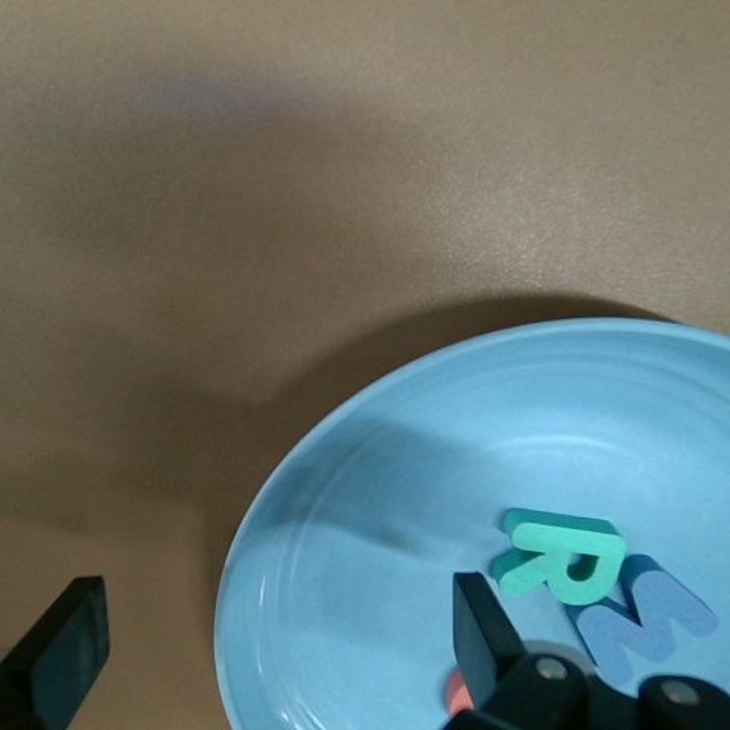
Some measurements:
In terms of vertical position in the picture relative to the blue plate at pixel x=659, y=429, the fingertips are further down.
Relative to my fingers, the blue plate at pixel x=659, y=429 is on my right.
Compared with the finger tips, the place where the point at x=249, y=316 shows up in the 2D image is higher.
